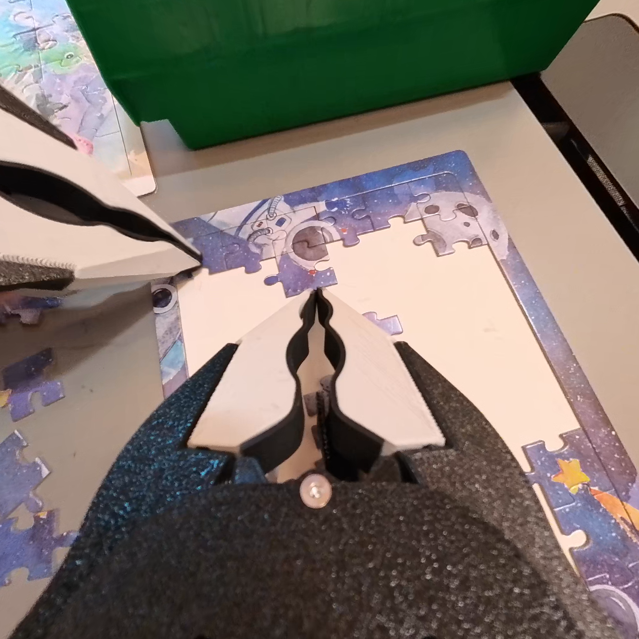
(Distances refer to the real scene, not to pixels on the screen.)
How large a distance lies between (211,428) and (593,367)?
18.8 centimetres

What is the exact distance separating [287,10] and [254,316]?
0.15 m

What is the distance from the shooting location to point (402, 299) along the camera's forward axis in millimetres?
156

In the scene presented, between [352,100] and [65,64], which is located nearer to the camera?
[352,100]

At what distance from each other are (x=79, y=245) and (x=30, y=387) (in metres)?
0.10

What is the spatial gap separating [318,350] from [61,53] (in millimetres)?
318

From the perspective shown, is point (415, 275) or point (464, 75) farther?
point (464, 75)

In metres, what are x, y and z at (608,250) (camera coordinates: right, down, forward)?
(0.172, -0.041, 0.159)

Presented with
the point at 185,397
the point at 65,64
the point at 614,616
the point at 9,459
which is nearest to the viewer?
the point at 185,397

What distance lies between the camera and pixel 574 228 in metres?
0.16

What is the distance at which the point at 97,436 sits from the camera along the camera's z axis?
0.14m

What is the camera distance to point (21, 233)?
8.9 cm

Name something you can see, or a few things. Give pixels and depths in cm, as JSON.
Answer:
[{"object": "puzzle tray", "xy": [449, 346], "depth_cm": 14.8}]

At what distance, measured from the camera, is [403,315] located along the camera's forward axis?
15.4cm

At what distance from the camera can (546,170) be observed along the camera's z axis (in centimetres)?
17.6

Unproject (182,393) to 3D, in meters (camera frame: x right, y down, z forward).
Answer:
(-0.039, 0.021, 0.077)

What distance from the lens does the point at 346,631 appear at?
0.04 m

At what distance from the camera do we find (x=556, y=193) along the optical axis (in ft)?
0.56
